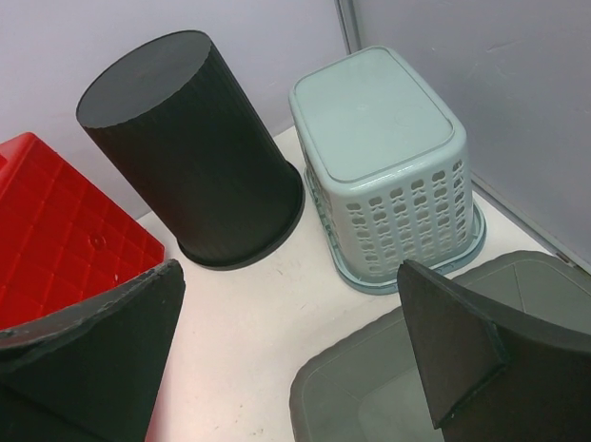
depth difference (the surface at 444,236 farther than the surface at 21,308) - 9.2 centimetres.
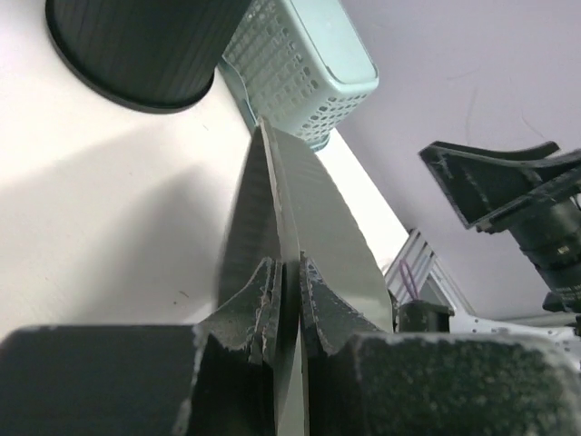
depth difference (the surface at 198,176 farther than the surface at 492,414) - 49.9 centimetres.
